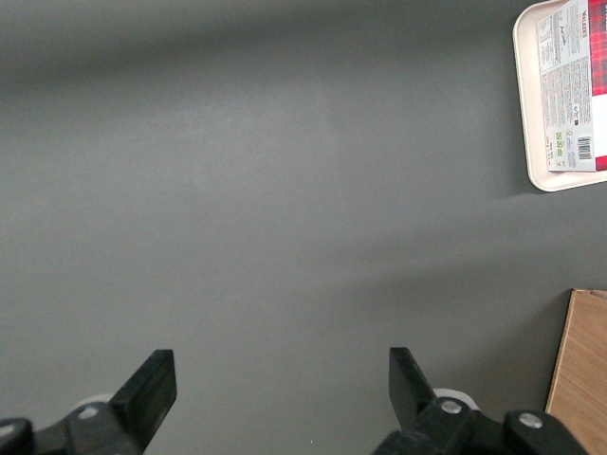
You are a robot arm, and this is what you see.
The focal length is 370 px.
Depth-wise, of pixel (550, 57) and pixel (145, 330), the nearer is pixel (550, 57).
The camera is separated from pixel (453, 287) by 56.5 cm.
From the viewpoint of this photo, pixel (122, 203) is 56.1 cm away.
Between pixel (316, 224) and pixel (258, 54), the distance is 25.7 cm.
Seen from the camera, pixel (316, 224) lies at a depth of 55.9 cm.
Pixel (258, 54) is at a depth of 52.0 cm.
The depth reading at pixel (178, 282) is 58.0 cm.
